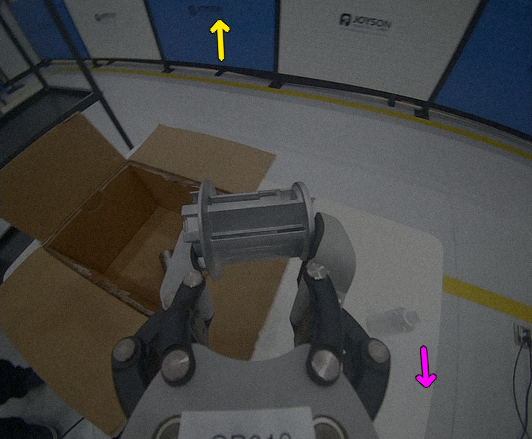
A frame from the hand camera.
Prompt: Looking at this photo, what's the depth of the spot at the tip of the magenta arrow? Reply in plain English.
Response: Close to 0.33 meters.

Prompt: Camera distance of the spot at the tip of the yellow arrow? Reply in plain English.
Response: That's 1.90 meters.

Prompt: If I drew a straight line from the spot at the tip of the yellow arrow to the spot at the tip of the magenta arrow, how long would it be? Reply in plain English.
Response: Roughly 2.84 meters in a straight line.

